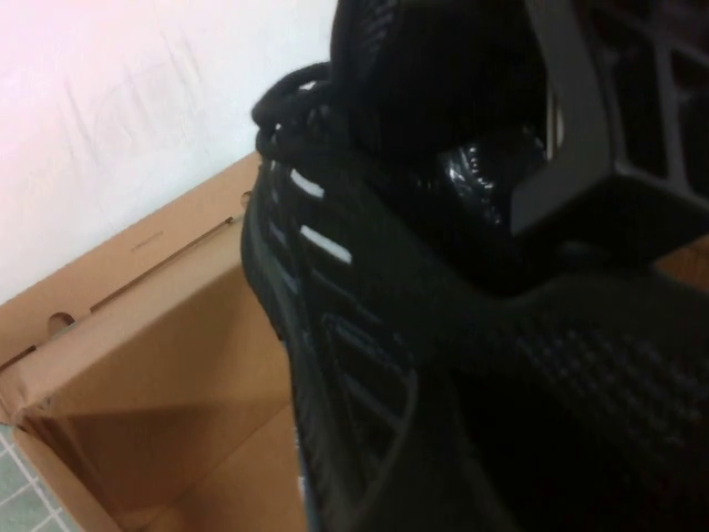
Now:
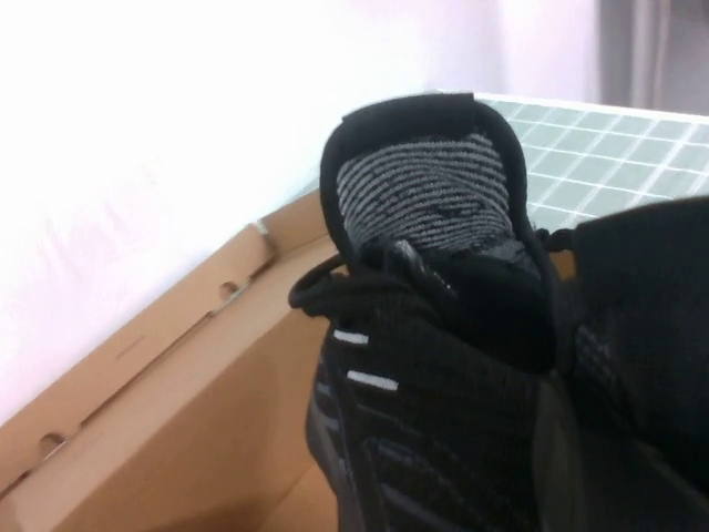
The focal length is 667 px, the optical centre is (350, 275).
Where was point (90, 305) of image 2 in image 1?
[111, 195]
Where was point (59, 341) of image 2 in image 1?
[76, 227]
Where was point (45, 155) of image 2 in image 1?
[82, 31]
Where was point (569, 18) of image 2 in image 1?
out of view
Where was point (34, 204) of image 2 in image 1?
[66, 81]
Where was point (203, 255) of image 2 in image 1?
[228, 163]
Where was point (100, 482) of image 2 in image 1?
[109, 351]
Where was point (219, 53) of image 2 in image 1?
out of view
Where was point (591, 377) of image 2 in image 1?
on the gripper
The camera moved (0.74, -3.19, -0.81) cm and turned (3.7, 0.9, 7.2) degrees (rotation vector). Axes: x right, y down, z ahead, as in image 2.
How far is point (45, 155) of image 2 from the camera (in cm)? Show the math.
In image 1: (82, 31)
Lens distortion: small
Corrected for the turn = (82, 31) rotated by (-3.7, -0.9, -7.2) degrees = (50, 113)
Disparity in y = 113 - 155 = -42 px
Pixels from centre = 113 - 275 = -162 px
Depth = (focal length × move down - pixels from centre × move ahead) / disparity = (667 × (-3.19) - (-162) × (-0.81)) / (-42) = (-2127.73 - 131.22) / (-42) = -2258.95 / (-42) = 53.8 cm
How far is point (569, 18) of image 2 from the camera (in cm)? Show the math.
In image 1: out of view, so can't triangulate
Estimated depth ≈ 104.9 cm
